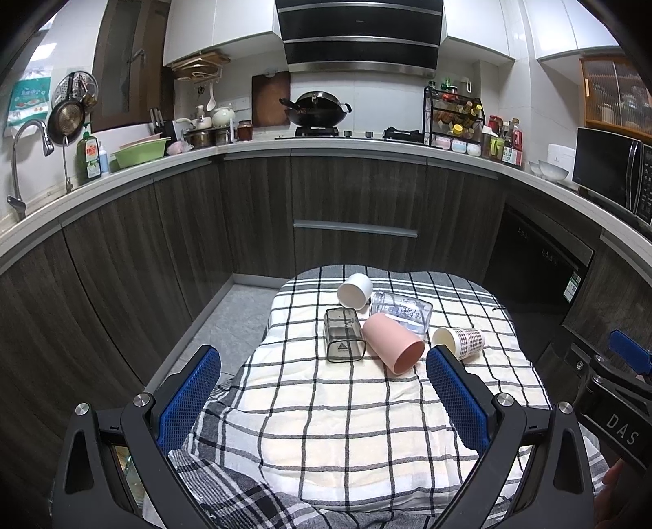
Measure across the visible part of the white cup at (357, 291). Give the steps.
Physical size ~ 7.1 cm
Edges: (340, 285), (370, 296)
Size in pixels = sqrt((370 - 340)**2 + (296 - 285)**2) = 32 px
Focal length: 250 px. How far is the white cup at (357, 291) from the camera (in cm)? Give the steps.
Distance from the camera = focal length * physical size / size in pixels = 250 * 7.1 / 32 = 55.5 cm
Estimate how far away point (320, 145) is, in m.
0.960
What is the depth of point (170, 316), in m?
0.897
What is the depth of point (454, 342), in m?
0.382
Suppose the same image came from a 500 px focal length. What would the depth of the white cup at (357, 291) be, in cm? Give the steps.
Distance from the camera = focal length * physical size / size in pixels = 500 * 7.1 / 32 = 110.9 cm
